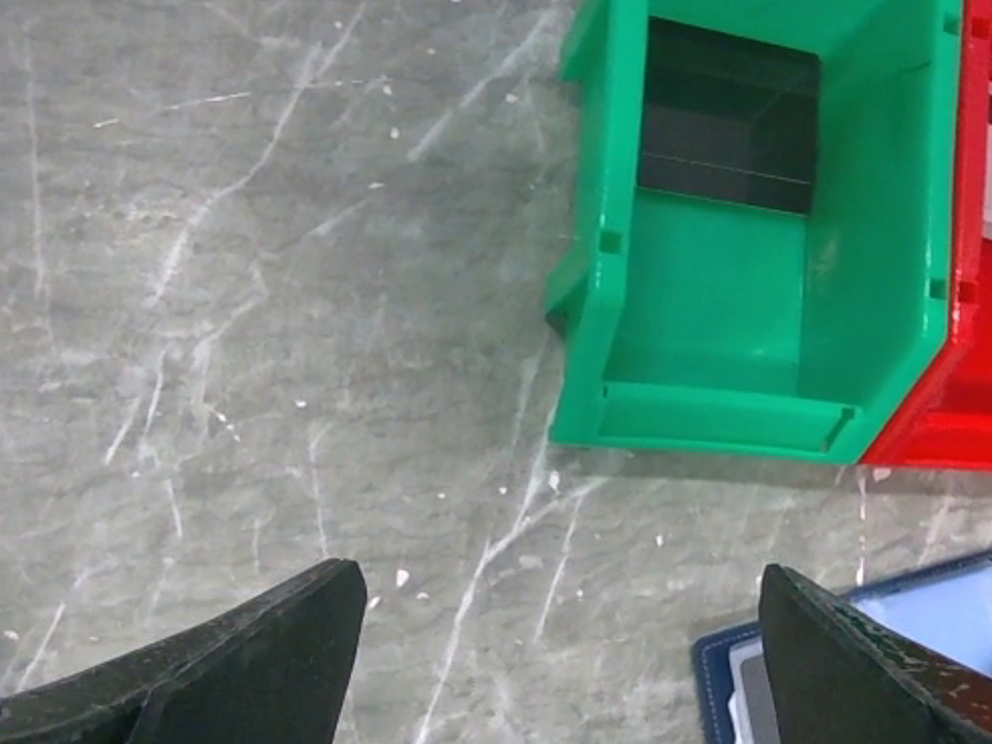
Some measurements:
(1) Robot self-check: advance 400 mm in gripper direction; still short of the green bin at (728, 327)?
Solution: No
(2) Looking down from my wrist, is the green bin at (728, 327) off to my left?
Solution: No
